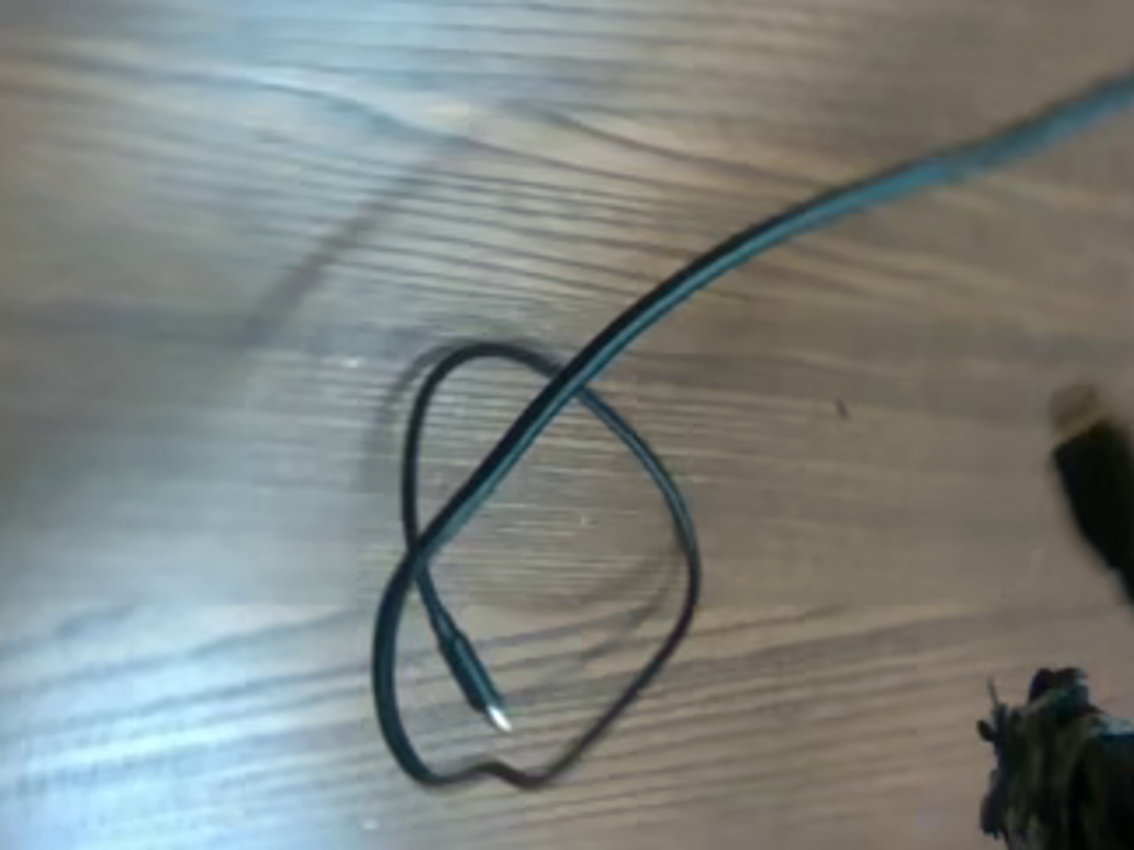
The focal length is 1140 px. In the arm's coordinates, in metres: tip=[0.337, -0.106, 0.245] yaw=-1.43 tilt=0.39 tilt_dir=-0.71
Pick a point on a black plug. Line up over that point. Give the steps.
Black plug: pixel (1093, 449)
Spot straight below the gripper: (211, 288)
Offset right in the picture ≈ 0.333 m
Offset up in the picture ≈ -0.075 m
Picture right, in the arm's axes = (cos(yaw), sin(yaw)) = (cos(-1.43), sin(-1.43)) = (0.140, -0.990)
Picture up, in the arm's axes = (-sin(yaw), cos(yaw)) = (0.990, 0.140)
Move = offset right · picture right + offset up · picture up = 0.333 · (0.140, -0.990) + (-0.075) · (0.990, 0.140) = (-0.028, -0.340) m
Target = tip + move = (0.337, -0.106) + (-0.028, -0.340) = (0.309, -0.446) m
Length of the move = √((-0.028)² + (-0.340)²) = 0.341 m
Lined up before the move (within 0.02 m)? 0.341 ≥ 0.02, so no
